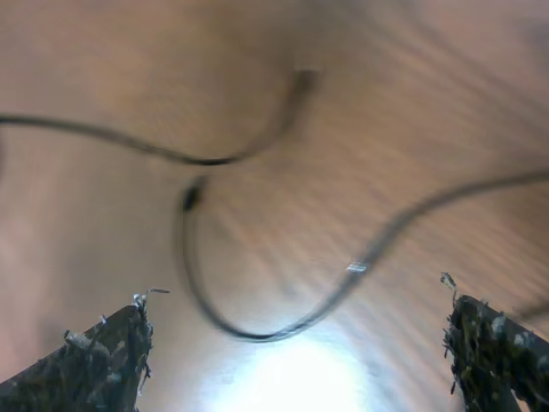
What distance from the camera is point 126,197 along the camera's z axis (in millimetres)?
388

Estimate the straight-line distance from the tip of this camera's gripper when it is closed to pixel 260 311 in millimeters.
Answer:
201

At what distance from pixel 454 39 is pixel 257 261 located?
0.730 feet

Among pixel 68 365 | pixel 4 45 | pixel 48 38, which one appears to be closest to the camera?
pixel 68 365

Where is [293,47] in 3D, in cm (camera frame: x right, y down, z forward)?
(1.7, -14.1, 32.8)

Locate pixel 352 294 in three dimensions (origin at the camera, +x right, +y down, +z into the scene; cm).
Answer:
(5.5, 6.2, 25.9)

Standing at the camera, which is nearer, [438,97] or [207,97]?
[438,97]

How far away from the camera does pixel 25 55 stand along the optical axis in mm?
554

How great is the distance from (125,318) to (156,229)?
0.914 feet

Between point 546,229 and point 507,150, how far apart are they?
5.4 cm

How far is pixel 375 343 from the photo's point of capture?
0.245 metres

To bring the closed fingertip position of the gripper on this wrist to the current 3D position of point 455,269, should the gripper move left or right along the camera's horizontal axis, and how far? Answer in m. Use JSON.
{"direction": "right", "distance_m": 0.112}

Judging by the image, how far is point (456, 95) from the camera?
253mm

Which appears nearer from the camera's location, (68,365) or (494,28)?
(68,365)

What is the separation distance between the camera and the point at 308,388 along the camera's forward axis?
26.0 centimetres

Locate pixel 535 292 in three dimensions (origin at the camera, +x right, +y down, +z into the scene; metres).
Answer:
(0.153, 0.050, 0.209)

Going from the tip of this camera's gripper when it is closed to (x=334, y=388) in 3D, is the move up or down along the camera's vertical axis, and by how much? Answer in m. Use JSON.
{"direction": "down", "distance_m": 0.090}

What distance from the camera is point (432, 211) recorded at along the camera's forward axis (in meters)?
0.245

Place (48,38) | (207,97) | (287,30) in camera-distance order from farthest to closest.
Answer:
(48,38)
(207,97)
(287,30)

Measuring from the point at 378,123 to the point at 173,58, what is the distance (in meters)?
0.242

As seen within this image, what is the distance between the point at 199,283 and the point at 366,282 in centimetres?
14.5

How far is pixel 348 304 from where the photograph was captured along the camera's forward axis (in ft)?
0.850

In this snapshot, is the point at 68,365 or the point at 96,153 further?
the point at 96,153

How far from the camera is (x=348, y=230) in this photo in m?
0.270

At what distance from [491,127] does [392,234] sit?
0.313ft

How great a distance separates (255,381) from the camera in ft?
0.918

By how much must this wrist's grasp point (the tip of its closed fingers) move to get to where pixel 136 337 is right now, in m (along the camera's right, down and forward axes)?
(-0.039, -0.001, 0.001)
